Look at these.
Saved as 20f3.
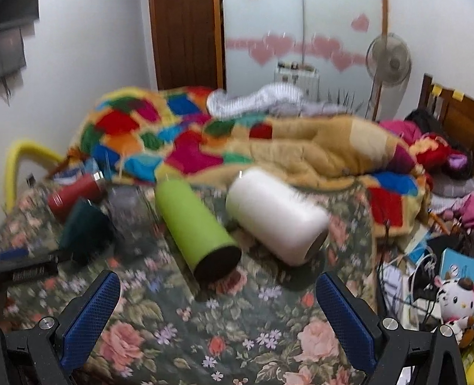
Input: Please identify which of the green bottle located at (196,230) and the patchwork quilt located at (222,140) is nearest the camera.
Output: the green bottle
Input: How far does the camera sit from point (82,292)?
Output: approx. 10.0 in
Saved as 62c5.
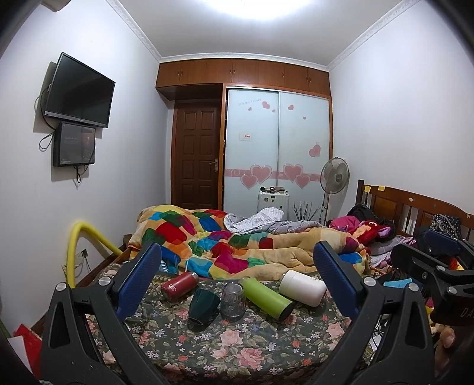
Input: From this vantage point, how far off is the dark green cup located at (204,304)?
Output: approx. 15.3 in
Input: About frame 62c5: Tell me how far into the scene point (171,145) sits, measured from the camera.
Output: approx. 113.2 in
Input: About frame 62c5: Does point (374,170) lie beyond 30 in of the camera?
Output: yes
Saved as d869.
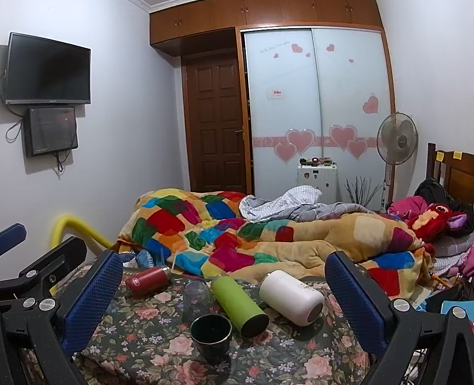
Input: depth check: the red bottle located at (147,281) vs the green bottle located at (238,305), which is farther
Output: the red bottle
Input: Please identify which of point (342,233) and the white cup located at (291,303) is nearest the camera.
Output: the white cup located at (291,303)
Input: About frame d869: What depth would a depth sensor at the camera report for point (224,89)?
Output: approx. 111.4 in
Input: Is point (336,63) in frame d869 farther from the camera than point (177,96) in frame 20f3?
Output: yes
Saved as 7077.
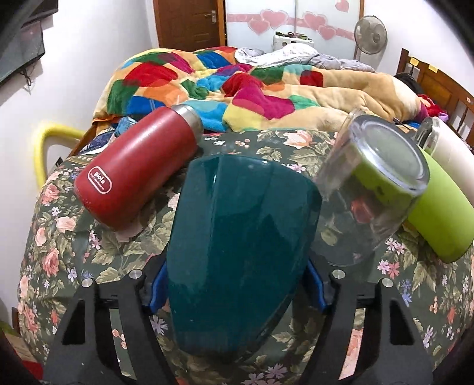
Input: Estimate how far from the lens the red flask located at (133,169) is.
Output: approx. 4.6 in
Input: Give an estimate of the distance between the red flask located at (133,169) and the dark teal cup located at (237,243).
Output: approx. 3.8 in
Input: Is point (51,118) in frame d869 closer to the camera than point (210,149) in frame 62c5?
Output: yes
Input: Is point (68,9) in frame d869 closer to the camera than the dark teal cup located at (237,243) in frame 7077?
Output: no
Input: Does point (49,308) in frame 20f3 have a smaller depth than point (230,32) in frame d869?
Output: yes
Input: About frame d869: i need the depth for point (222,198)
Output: approx. 55.3 in
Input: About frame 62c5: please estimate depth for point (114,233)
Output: approx. 58.5 in
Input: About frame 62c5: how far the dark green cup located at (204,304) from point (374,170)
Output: approx. 70.2 in
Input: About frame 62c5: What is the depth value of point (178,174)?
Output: approx. 116.5 in
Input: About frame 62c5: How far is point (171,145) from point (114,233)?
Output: approx. 72.3 in
